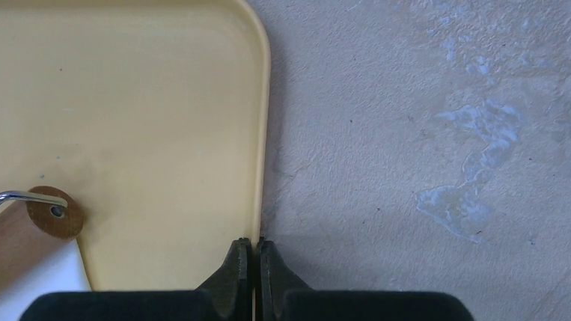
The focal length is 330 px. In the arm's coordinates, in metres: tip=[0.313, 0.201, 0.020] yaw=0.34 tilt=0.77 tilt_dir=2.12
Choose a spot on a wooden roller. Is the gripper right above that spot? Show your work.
Wooden roller: at (28, 232)
Going straight down, the gripper lands at: (258, 237)
Error right in the picture ≈ -0.099 m
Error up in the picture ≈ 0.004 m
Picture right, in the arm's axes = (cos(yaw), sin(yaw)) = (cos(0.34), sin(0.34)) = (0.943, 0.333)
Picture up, in the arm's axes = (-sin(yaw), cos(yaw)) = (-0.333, 0.943)
Move = error right · picture right + error up · picture up = -0.099 · (0.943, 0.333) + 0.004 · (-0.333, 0.943) = (-0.095, -0.029) m
Target = tip + move = (0.313, 0.201) + (-0.095, -0.029) = (0.218, 0.172) m
Length of the move = √((-0.095)² + (-0.029)²) = 0.099 m
Lined up (within 0.02 m)? 0.099 ≥ 0.02, so no
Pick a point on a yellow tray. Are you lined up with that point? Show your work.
Yellow tray: at (102, 93)
Going straight down, the gripper lands at: (258, 237)
Error right in the picture ≈ -0.078 m
Error up in the picture ≈ 0.070 m
Picture right, in the arm's axes = (cos(yaw), sin(yaw)) = (cos(0.34), sin(0.34)) = (0.943, 0.333)
Picture up, in the arm's axes = (-sin(yaw), cos(yaw)) = (-0.333, 0.943)
Move = error right · picture right + error up · picture up = -0.078 · (0.943, 0.333) + 0.070 · (-0.333, 0.943) = (-0.097, 0.040) m
Target = tip + move = (0.313, 0.201) + (-0.097, 0.040) = (0.216, 0.241) m
Length of the move = √((-0.097)² + 0.040²) = 0.105 m
Lined up (within 0.02 m)? 0.105 ≥ 0.02, so no
